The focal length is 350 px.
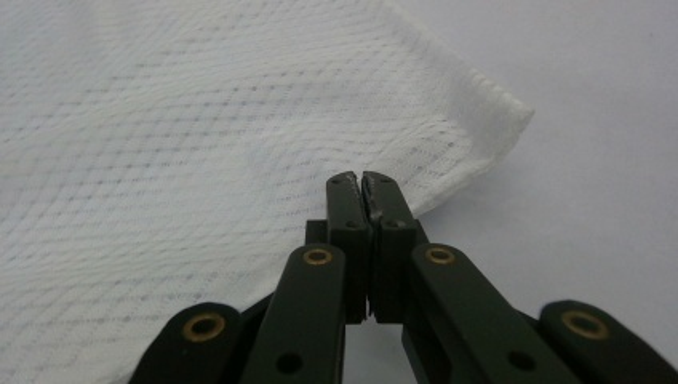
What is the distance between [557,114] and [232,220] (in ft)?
0.530

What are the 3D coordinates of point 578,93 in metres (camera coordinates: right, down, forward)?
(0.122, -0.050, 0.174)

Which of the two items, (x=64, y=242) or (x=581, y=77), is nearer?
(x=64, y=242)

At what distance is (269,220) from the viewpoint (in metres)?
0.137

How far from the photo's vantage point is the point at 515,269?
139 millimetres

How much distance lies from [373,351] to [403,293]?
60 mm

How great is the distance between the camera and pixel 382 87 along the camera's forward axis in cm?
16.7

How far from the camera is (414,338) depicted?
7.3 cm

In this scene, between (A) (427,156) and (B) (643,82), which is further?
(B) (643,82)

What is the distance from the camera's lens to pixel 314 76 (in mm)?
166

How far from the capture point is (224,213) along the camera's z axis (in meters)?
0.142

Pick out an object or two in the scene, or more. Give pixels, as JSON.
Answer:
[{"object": "mesh", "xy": [446, 168]}]

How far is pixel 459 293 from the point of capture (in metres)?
0.060

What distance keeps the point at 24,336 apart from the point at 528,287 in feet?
0.570

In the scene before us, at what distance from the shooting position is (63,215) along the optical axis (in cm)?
14.3

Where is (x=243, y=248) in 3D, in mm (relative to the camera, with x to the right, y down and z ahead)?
(-34, 20, 127)

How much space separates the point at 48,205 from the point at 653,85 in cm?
28.3

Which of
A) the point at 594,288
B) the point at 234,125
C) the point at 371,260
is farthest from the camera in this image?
the point at 234,125
